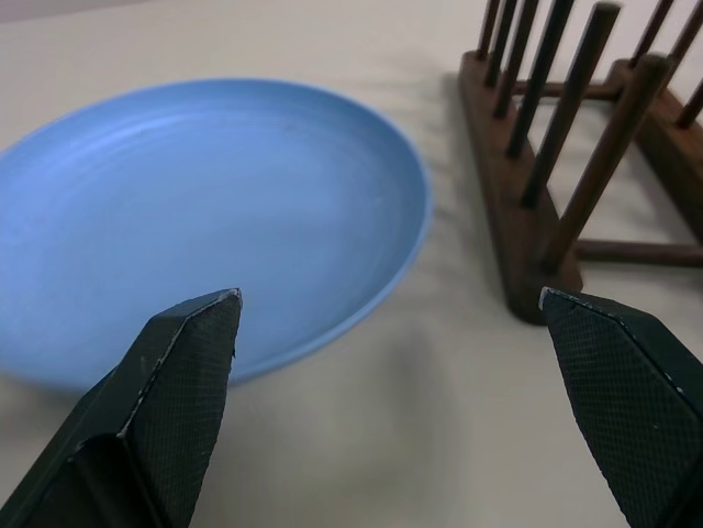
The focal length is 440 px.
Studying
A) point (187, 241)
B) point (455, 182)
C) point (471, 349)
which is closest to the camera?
point (471, 349)

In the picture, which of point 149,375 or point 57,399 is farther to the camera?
point 57,399

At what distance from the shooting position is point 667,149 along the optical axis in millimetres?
226

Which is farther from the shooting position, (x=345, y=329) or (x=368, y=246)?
(x=368, y=246)

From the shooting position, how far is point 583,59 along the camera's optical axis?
0.456ft

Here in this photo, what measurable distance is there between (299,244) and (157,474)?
12.2 cm

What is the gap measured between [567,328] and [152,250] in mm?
154

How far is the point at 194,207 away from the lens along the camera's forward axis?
0.646ft

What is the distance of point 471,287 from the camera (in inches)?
6.79

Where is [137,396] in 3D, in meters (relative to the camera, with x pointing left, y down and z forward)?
(0.029, 0.018, 0.061)

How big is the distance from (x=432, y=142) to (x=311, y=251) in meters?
0.12

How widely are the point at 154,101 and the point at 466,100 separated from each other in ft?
0.59

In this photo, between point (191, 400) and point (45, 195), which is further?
point (45, 195)

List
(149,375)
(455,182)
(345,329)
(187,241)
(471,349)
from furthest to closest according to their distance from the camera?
(455,182)
(187,241)
(471,349)
(345,329)
(149,375)

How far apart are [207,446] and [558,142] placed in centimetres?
15.2

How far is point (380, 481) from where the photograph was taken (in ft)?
0.40

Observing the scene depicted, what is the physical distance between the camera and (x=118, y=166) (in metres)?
0.21

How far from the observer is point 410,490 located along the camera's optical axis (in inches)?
4.69

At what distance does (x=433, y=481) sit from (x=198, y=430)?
0.07 m

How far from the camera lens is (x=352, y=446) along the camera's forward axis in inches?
4.97

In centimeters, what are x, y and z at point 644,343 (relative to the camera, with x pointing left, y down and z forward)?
(-4.7, 1.2, 6.9)

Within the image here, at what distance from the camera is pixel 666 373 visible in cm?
6.4

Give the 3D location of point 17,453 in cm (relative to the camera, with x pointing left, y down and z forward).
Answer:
(9.4, 5.3, 12.3)
